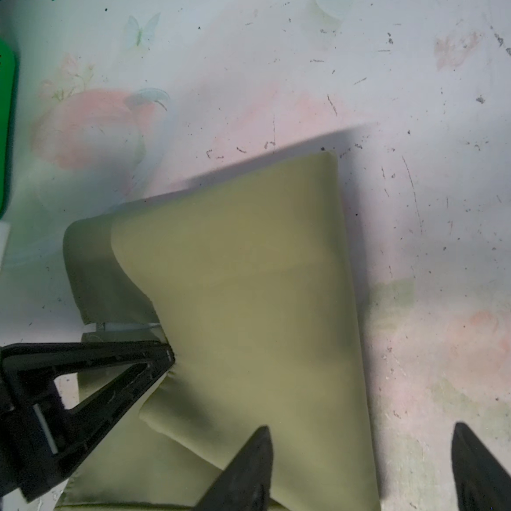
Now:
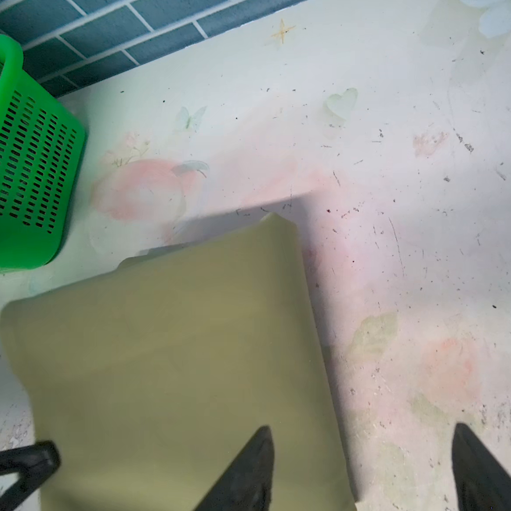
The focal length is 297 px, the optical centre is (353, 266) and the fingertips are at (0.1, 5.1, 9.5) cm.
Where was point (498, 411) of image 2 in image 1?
out of view
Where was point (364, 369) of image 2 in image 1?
[372, 349]
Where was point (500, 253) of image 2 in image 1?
out of view
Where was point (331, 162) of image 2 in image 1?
[324, 83]
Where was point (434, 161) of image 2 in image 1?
[463, 75]
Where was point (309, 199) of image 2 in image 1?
[298, 134]
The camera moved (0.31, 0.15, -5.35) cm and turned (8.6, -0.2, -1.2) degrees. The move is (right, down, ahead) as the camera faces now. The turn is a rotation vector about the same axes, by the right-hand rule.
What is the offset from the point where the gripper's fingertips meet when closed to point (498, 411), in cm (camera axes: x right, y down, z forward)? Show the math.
In image 1: out of view, so can't triangulate
Estimated depth ~ 20.5 cm
Right of the camera ~ 10.1 cm
Down from the camera ~ 9.4 cm
Offset = (right, down, depth) - fingertips = (10.1, 9.4, 20.5) - (0.1, 5.1, 9.5) = (10.0, 4.3, 11.0) cm
Is that point where the fingertips would close? no
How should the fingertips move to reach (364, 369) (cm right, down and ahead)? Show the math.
In image 1: (372, 349)
Lens distortion: small
Without the rotation = (372, 349) rotated by (-8.6, 0.2, 1.2) degrees = (372, 400)
Shift in y = 400 - 369 = 31 px
Pixels from centre = 400 - 266 = 134 px
Depth = (focal length * move down - pixels from centre * move ahead) / shift = (297 * 0.15 - 134 * (-5.35)) / 31 = (44.55 - (-716.9)) / 31 = 761.45 / 31 = 24.6 cm
Right of the camera ~ 0.9 cm
Down from the camera ~ 8.0 cm
Offset = (right, down, depth) - fingertips = (0.9, 8.0, 24.6) - (0.1, 5.1, 9.5) = (0.8, 2.9, 15.1) cm
Is that point where the fingertips would close? no
